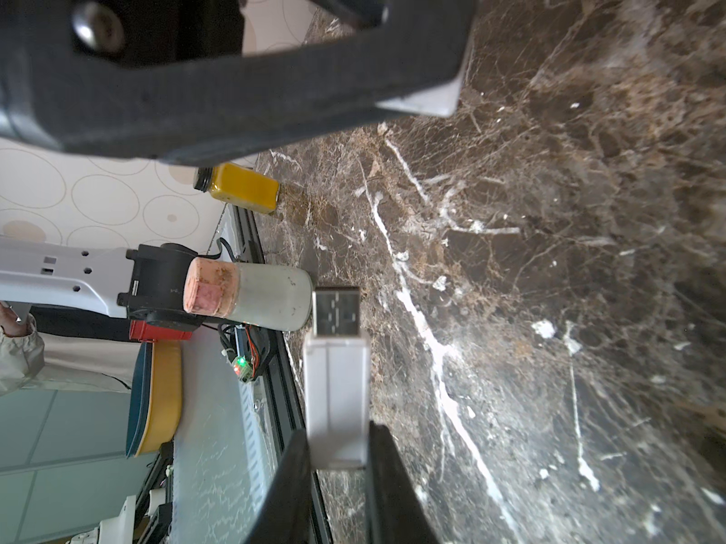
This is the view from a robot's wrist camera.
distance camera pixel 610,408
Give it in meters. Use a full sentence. From the viewpoint of this photo, pixel 610,408 is 0.132m away.
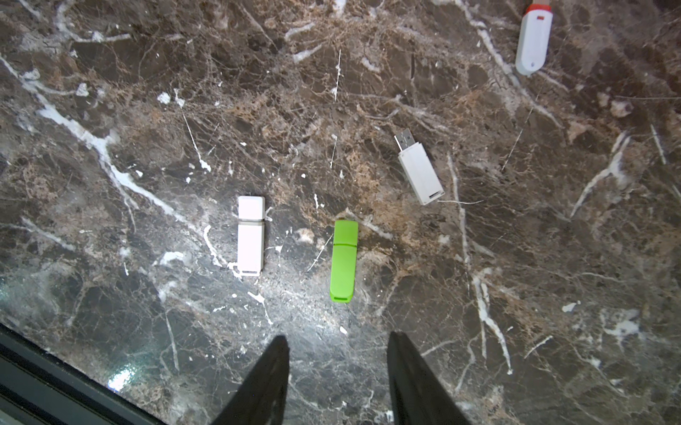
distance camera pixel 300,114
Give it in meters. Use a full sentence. From the viewpoint of this photo, pixel 300,114 is 0.182m away.
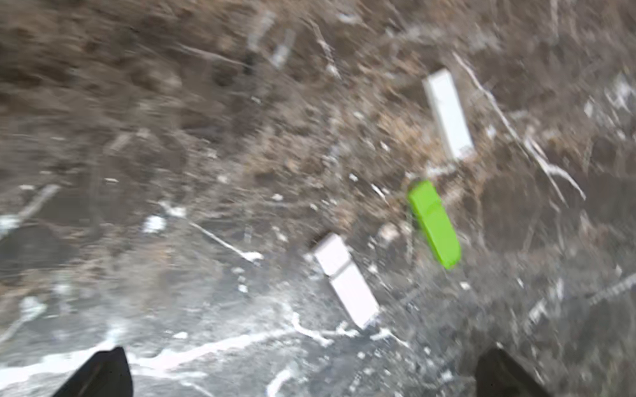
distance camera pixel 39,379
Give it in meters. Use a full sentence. From the viewpoint of this photo, pixel 39,379 is 0.207m away.
